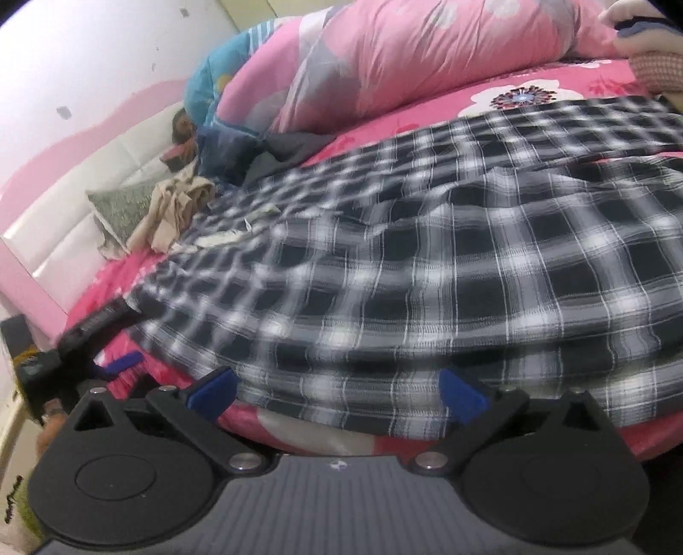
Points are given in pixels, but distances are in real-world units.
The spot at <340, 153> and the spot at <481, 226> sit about 43.5 cm from each other.
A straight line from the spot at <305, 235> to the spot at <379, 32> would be 55.6 cm long.
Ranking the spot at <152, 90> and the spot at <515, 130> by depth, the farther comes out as the spot at <152, 90>.
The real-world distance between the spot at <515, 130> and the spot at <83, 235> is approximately 122.6 cm.
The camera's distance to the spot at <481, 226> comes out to 22.3 cm.
